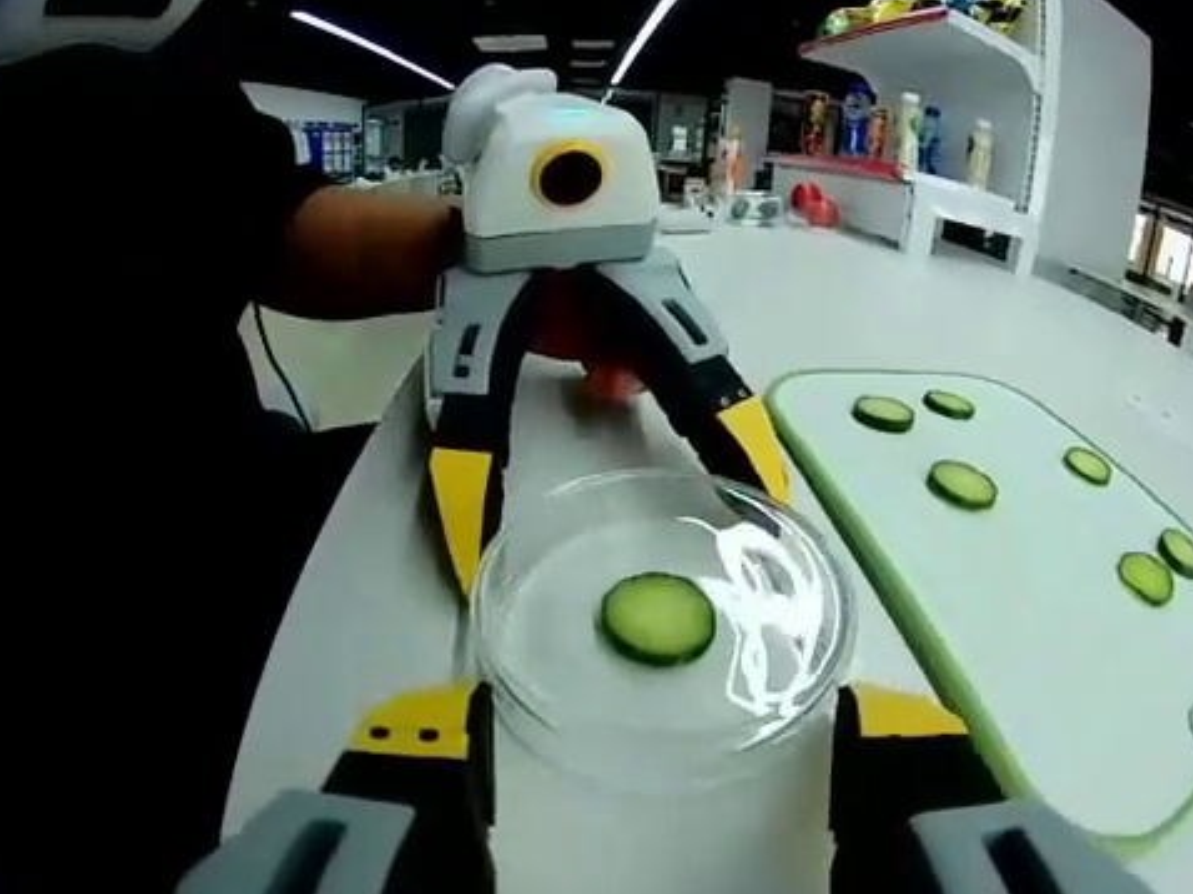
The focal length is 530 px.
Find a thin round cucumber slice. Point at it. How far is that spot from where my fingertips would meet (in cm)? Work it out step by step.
Where the fingertips would meet: pixel (714, 650), depth ≈ 12.8 cm
Thin round cucumber slice: pixel (655, 620), depth ≈ 14.0 cm
Forward = object depth − fingertip depth = 14.0 − 12.8 = 1.2 cm
Right of the fingertips ≈ -1.5 cm
Down from the fingertips ≈ -0.4 cm
Distance = √(forward² + right² + down²) = √(1.2² + (-1.5)² + (-0.4)²) = 2.0 cm
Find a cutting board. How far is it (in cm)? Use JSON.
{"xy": [1081, 685], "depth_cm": 11.3}
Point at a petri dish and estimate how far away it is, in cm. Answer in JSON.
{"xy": [627, 722], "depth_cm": 11.5}
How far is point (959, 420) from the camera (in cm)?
26.3
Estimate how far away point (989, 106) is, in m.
0.889
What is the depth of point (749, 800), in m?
0.100
